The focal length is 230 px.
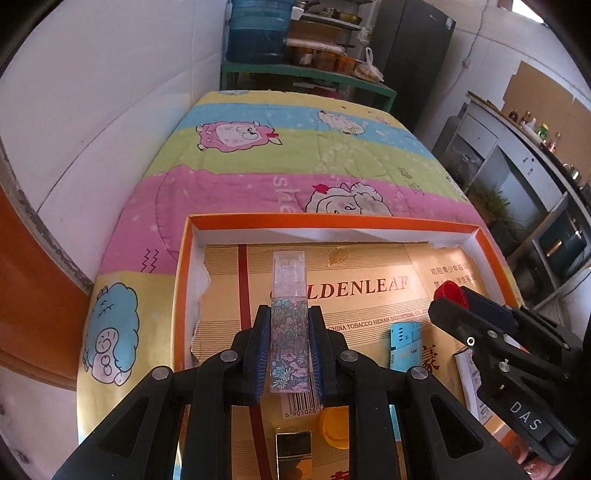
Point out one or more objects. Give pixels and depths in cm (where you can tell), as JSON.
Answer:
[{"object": "orange cap", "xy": [334, 428], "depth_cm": 9.7}, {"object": "gold box", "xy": [293, 454]}, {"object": "blue lighter", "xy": [402, 343], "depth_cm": 12.8}, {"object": "orange-rimmed tray", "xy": [332, 220], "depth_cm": 16.6}, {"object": "striped cartoon blanket", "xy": [295, 155], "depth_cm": 26.7}]

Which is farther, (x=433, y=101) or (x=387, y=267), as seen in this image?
(x=433, y=101)

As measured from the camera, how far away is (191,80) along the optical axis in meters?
0.356

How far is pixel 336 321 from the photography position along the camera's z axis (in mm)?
146

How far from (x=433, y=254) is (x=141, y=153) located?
1.158 ft

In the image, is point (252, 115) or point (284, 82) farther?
point (284, 82)

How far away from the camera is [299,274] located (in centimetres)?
13.1

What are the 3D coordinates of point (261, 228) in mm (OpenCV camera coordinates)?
(-21, -17, 161)

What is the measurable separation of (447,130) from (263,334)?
1.950 m

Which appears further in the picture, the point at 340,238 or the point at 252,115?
the point at 252,115

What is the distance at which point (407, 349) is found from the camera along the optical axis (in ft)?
0.414

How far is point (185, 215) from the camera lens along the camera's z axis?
18.4cm

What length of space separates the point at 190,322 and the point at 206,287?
3.0cm

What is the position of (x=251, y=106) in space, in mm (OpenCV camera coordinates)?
(-75, -276, 363)

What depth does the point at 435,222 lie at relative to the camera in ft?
0.608

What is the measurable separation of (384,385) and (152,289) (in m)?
0.153

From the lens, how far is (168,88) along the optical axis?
25.4 cm

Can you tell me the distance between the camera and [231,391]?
0.068 meters
